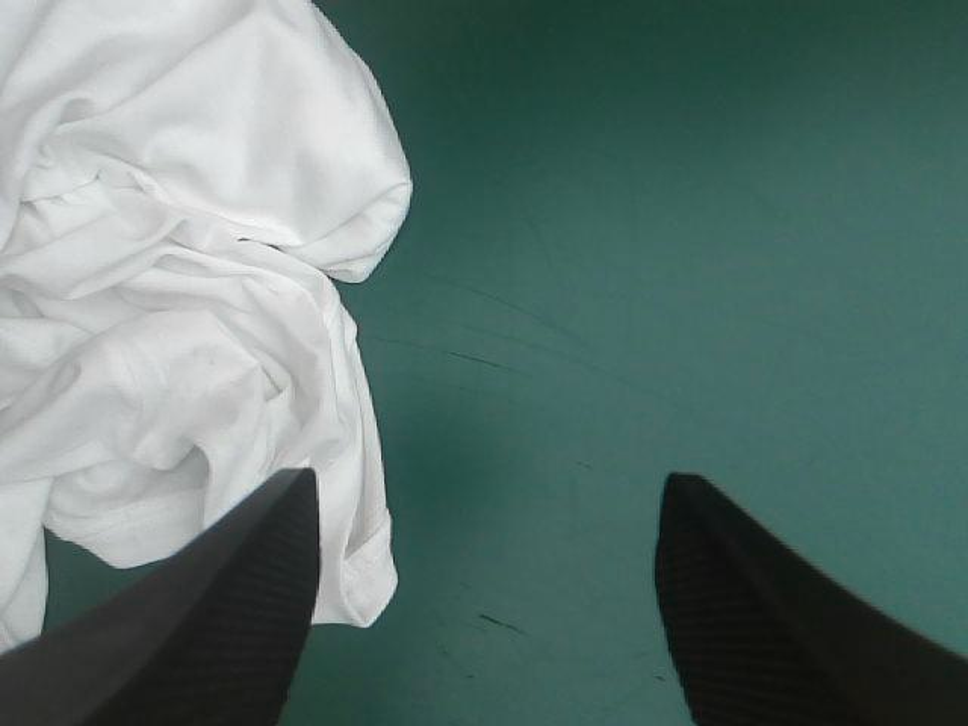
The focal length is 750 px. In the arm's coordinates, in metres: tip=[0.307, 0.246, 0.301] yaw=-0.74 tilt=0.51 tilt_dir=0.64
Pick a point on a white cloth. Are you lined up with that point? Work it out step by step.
White cloth: pixel (203, 158)
Spot straight below the gripper: (430, 466)
Error right in the image ≈ -0.092 m
Error up in the image ≈ 0.117 m
Image right, in the arm's axes = (cos(yaw), sin(yaw)) = (cos(-0.74), sin(-0.74)) = (0.738, -0.674)
Image up, in the arm's axes = (-sin(yaw), cos(yaw)) = (0.674, 0.738)
Move = error right × image right + error up × image up = -0.092 × (0.738, -0.674) + 0.117 × (0.674, 0.738) = (0.011, 0.148) m
Goal = tip + move = (0.307, 0.246) + (0.011, 0.148) = (0.318, 0.394) m
Distance to move = √(0.011² + 0.148²) = 0.148 m
Lined up (within 0.02 m)? 0.148 ≥ 0.02, so no
